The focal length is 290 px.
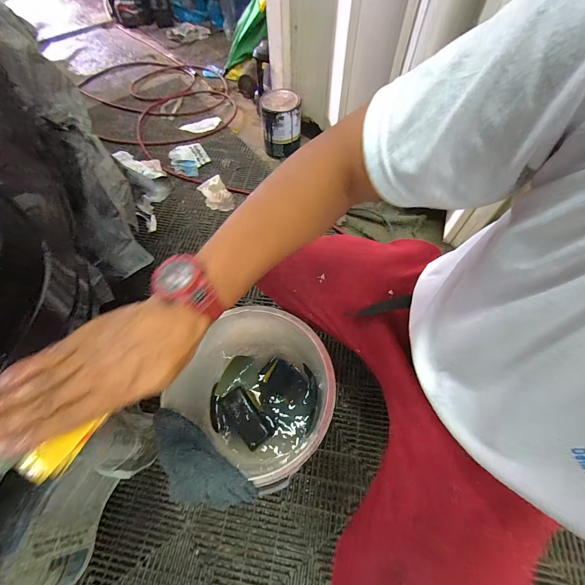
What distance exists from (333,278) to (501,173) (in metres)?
0.339

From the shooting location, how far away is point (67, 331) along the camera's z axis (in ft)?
1.226

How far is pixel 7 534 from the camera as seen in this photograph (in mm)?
350

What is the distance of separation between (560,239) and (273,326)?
19.99 inches

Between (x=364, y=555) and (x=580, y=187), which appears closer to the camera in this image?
(x=580, y=187)

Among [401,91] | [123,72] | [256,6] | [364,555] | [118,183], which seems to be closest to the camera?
[401,91]

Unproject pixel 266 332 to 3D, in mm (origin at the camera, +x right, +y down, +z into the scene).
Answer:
(-60, 93, 670)

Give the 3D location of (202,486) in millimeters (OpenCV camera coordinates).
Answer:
(-130, 280, 417)

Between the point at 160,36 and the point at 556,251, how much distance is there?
100.24 inches

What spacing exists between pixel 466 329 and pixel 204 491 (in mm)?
415

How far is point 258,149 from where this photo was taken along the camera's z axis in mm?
1287

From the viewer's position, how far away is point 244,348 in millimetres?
736

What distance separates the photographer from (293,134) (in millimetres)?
1176

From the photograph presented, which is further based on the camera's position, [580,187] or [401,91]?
[401,91]

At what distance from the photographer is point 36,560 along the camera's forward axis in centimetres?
39.0

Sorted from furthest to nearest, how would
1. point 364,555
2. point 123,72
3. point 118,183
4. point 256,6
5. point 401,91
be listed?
point 123,72
point 256,6
point 118,183
point 364,555
point 401,91

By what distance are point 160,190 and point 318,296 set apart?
2.996ft

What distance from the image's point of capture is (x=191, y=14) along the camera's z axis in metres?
1.888

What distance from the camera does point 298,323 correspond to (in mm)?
559

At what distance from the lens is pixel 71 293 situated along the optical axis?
36.5cm

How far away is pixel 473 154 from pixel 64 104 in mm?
687

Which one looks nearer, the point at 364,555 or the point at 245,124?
the point at 364,555

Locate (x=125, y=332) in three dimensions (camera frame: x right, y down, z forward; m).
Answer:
(-0.157, 0.038, 0.272)
